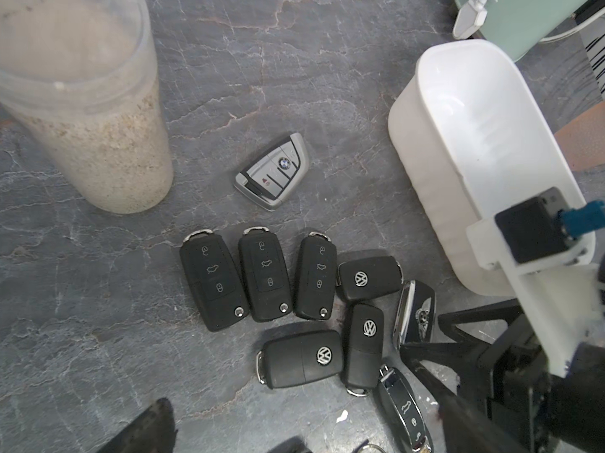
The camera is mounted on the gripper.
**Question:** fingertips—the car key fob near 213,278 distance in centimetres? Answer in a sentence.
**Answer:** Distance from the claw tips to the car key fob near 213,278 is estimated at 12.6 centimetres.

**Question:** What's the fingertip-to-target distance if the target is the black flip key near 366,319 in centimetres? Answer in a sentence.
**Answer:** The black flip key near 366,319 lies roughly 15.1 centimetres from the fingertips.

